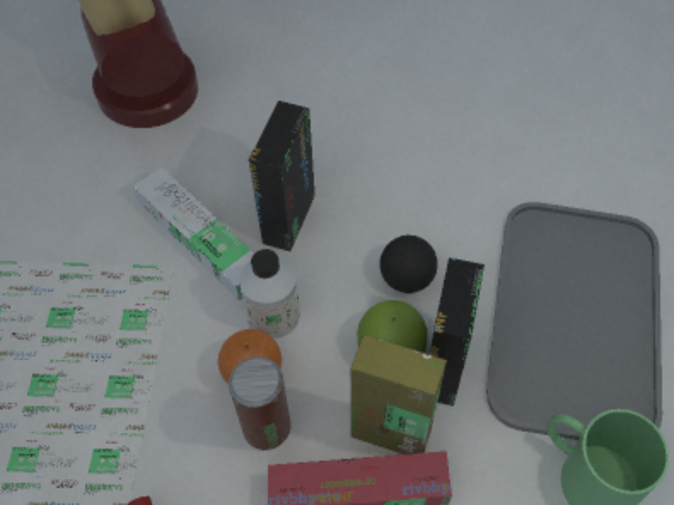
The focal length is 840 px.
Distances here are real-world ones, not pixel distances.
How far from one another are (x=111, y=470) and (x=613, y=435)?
54.3 centimetres

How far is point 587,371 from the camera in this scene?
3.219 ft

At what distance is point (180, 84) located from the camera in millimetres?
1189

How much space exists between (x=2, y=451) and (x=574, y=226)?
729mm

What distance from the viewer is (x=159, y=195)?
1.09m

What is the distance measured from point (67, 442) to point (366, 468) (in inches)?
12.95

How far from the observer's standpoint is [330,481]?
887 mm

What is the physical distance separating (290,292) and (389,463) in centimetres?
21.5

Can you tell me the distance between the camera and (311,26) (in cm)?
129.8

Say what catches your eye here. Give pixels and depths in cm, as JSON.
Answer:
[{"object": "box", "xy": [359, 485], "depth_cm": 88.4}]

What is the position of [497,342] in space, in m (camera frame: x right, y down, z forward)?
(0.193, 0.107, 0.994)

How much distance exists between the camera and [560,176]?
3.735 ft

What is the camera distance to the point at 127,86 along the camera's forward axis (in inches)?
44.34

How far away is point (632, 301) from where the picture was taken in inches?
40.53

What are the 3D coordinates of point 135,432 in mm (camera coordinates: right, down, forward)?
(-219, 198, 961)
